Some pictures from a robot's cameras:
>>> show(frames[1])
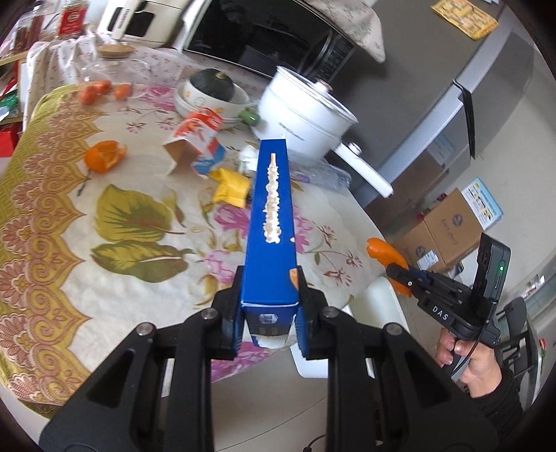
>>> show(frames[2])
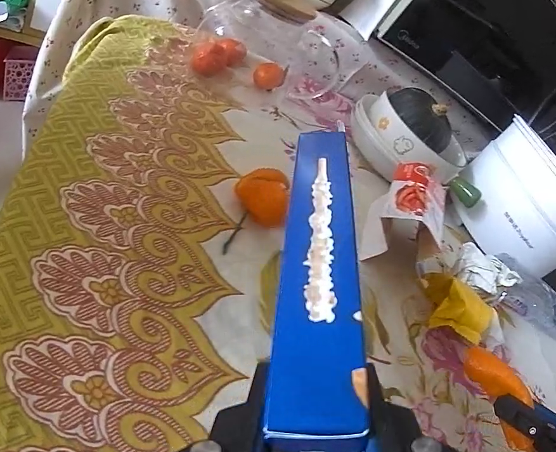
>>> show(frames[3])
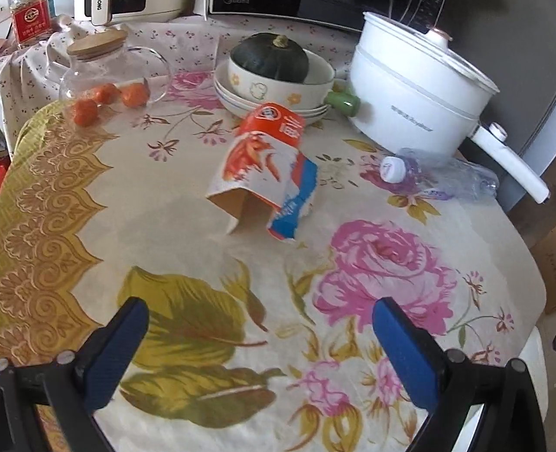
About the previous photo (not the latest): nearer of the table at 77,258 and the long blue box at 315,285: long blue box
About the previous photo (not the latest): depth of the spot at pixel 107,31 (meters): 0.394
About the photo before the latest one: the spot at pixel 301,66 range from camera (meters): 0.564
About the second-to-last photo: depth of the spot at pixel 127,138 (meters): 0.297
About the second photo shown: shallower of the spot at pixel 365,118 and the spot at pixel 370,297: spot at pixel 370,297
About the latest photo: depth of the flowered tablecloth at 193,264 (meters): 0.214
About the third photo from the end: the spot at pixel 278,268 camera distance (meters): 0.096
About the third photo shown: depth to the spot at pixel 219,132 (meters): 0.320
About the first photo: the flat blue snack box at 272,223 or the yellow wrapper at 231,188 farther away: yellow wrapper
